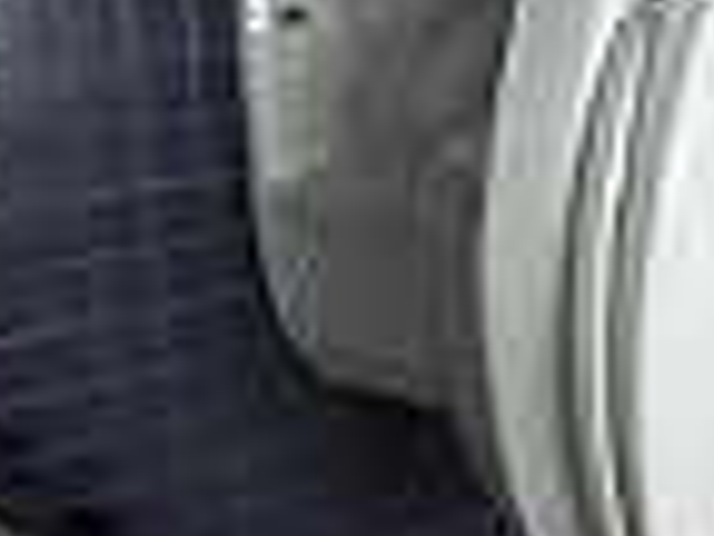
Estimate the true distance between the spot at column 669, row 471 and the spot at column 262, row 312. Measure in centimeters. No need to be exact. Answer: about 47 cm
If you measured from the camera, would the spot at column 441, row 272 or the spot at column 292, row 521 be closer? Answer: the spot at column 441, row 272
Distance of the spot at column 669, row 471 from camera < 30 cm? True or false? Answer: false
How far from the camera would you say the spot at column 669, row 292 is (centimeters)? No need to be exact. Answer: about 38 cm
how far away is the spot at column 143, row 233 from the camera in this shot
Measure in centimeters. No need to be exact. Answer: about 73 cm
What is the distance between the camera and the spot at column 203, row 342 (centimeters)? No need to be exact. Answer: about 78 cm
